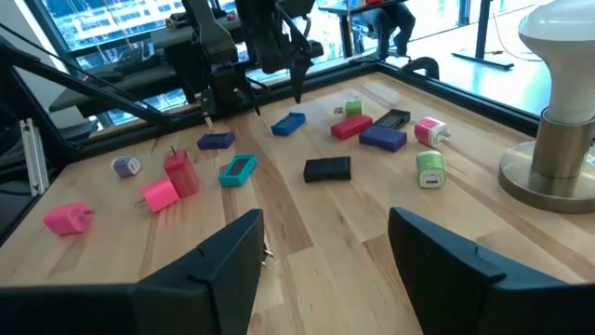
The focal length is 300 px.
Give me the range from the camera to point (x=222, y=47). Don't use digits.

Five hundred ninety-three millimetres

What is the depth value of point (x=140, y=111)? Don't use digits.

Six hundred thirty-six millimetres

Where along the depth axis is point (x=44, y=307), counting from the camera? Don't use digits.

Thirty-five millimetres

I wonder if point (x=537, y=69) is further away from the camera than point (x=315, y=277). (Y/N)

Y

Distance of point (x=39, y=142) from camera < 800 millimetres? (Y/N)

Y

